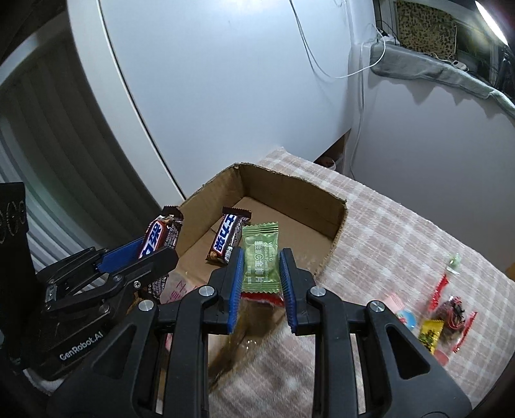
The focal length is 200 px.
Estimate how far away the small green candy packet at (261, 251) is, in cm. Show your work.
Actual span ~ 5.0 cm
Edge pixels: (261, 223), (261, 293)
Apparent span = 293 - 223 = 70 px
Depth = focal length * actual span / apparent span = 200 * 5.0 / 70 = 14.3 cm
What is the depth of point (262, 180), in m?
0.26
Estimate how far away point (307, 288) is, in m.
0.08
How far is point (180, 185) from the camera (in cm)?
28.4
